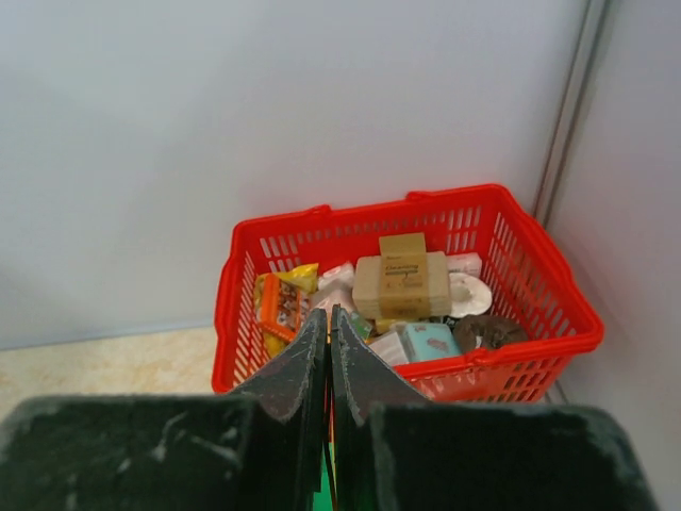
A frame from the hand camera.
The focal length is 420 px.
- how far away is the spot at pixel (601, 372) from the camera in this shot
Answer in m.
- Approx. 0.58 m.
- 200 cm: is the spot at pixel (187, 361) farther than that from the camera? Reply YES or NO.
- NO.
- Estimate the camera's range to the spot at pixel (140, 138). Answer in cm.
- Approx. 59 cm.
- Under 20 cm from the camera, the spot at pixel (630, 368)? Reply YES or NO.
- NO.
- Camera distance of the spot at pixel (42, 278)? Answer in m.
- Approx. 0.75 m.
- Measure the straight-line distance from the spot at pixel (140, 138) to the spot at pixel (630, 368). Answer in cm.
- Approx. 72 cm.
